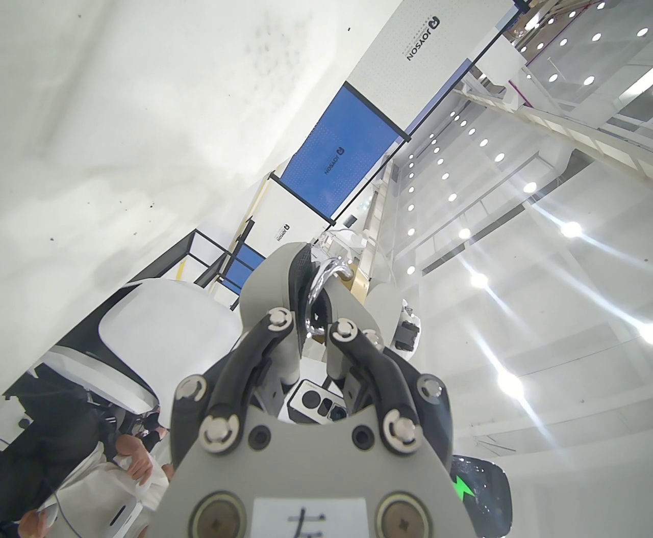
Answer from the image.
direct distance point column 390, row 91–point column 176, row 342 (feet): 9.8
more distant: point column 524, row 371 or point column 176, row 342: point column 524, row 371
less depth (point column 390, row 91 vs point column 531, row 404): point column 390, row 91
